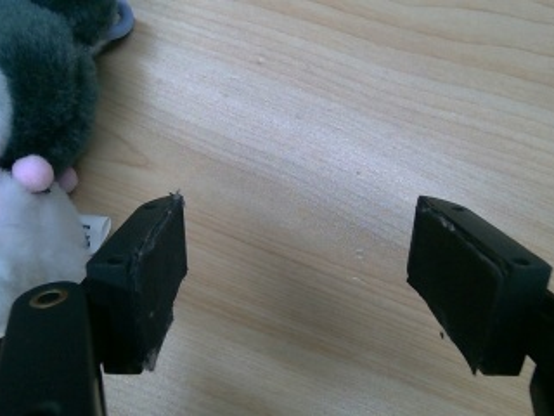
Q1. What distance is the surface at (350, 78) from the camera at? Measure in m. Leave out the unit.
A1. 0.156

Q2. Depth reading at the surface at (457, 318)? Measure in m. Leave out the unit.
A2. 0.080

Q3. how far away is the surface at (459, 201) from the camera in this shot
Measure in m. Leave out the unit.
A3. 0.152

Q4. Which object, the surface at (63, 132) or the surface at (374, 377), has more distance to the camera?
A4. surface at (374, 377)

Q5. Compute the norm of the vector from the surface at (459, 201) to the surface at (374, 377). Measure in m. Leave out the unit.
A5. 0.076

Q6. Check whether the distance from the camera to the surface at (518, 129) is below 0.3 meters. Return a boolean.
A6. True

